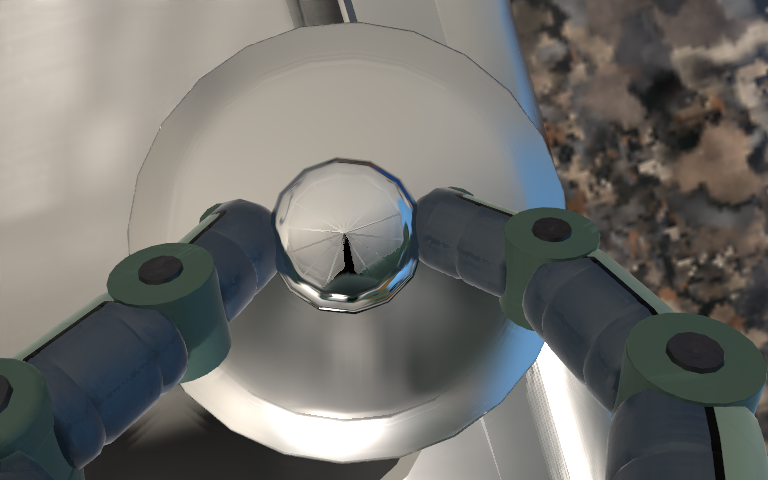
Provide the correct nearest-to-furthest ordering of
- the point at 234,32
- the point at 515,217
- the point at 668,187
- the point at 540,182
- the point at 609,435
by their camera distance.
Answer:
the point at 609,435 < the point at 515,217 < the point at 540,182 < the point at 668,187 < the point at 234,32

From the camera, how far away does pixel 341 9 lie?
0.560 ft

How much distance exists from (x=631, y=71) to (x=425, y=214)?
11.0 centimetres

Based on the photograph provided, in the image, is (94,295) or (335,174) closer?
(335,174)

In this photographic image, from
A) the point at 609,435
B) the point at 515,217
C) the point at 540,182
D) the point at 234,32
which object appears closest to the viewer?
the point at 609,435

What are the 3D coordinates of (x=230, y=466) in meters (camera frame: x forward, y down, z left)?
(0.233, 0.075, 0.051)

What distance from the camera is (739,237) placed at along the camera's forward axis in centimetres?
17.8

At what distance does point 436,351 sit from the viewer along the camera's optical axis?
10.4 cm

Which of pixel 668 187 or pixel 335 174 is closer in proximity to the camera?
pixel 335 174

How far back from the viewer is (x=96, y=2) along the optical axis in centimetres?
33.2

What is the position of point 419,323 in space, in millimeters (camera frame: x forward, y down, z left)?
(104, 12, -5)

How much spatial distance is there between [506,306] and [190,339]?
0.036 metres

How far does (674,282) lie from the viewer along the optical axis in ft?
0.586

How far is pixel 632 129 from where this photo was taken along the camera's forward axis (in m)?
0.175

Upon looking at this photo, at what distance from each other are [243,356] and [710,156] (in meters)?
0.131

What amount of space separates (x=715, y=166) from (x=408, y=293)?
0.363 ft

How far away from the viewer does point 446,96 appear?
10.6cm

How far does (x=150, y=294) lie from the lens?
7.2 cm

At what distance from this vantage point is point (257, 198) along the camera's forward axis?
0.104 metres

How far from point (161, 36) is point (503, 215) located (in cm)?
29.4

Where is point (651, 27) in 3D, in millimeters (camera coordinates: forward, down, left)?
(172, -52, -66)

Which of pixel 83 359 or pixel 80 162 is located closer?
pixel 83 359

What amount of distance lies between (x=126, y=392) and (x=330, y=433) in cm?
4.3
